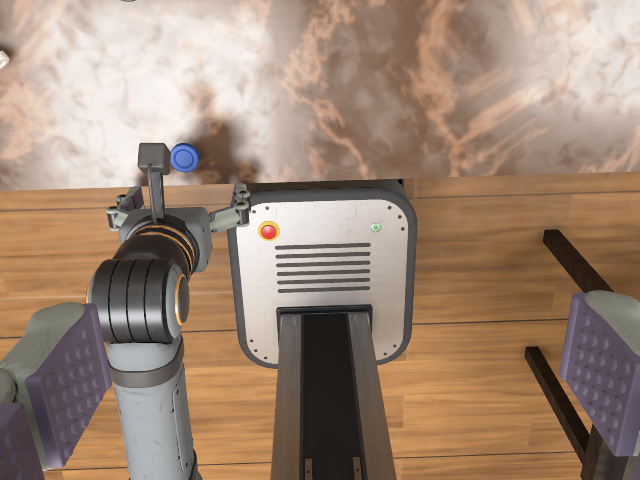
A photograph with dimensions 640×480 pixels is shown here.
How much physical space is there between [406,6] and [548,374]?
4.274 feet

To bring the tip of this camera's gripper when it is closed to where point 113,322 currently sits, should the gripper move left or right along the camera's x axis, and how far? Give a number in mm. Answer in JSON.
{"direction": "left", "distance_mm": 159}

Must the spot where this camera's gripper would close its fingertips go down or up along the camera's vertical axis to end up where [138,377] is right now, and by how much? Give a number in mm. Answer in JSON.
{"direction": "down", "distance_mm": 85}

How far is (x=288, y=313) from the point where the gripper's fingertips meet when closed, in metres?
1.226

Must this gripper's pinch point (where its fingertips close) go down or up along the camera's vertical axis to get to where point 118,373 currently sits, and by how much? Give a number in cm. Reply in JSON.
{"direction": "down", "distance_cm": 8.2}

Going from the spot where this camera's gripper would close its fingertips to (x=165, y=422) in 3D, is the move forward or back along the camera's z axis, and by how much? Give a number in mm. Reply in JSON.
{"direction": "forward", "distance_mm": 352}

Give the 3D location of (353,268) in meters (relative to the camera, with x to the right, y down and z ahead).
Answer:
(0.075, 0.064, 1.323)

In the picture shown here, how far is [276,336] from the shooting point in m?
1.400

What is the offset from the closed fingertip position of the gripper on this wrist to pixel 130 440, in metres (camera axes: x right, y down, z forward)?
(-0.162, 0.145, 0.358)

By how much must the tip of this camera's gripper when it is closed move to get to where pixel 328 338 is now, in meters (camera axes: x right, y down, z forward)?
(0.015, 0.188, 1.129)

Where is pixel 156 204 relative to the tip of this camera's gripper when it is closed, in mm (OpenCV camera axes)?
(-150, -55, 394)

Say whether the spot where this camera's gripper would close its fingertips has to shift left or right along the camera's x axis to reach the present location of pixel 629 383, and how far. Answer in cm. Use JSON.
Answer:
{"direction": "right", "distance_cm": 5.4}

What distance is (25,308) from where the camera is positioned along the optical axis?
5.380ft

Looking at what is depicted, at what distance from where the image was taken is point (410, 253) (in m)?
1.311

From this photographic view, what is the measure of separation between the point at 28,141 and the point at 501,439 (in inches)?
67.25

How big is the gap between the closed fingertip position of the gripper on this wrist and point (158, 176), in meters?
0.424

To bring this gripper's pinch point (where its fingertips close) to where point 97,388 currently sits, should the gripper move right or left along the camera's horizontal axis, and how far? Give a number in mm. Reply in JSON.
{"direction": "left", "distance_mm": 54}

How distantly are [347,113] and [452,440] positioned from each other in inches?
59.84

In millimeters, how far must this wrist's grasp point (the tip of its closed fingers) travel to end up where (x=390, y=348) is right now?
1316

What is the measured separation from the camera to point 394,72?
63.3 centimetres
